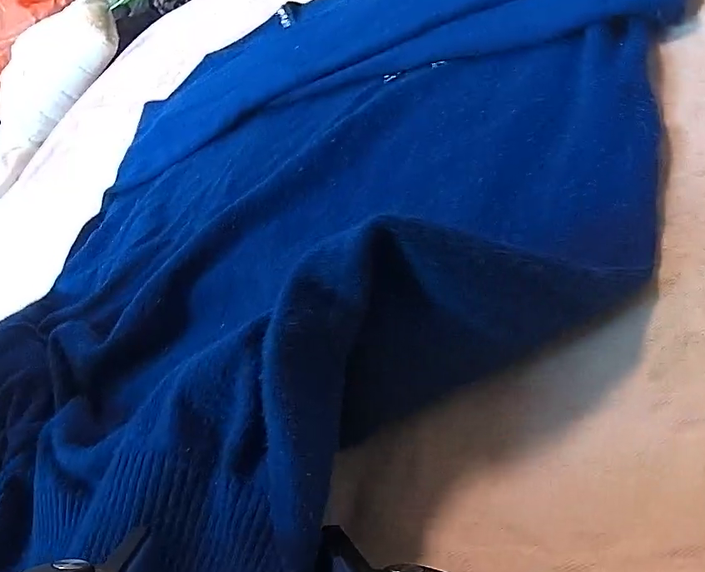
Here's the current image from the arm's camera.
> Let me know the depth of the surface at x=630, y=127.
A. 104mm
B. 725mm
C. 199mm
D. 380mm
C
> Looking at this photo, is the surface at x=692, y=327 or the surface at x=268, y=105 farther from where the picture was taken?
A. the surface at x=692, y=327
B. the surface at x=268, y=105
B
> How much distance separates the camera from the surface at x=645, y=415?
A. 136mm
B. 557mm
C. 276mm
A
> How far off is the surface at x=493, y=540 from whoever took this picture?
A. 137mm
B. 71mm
A
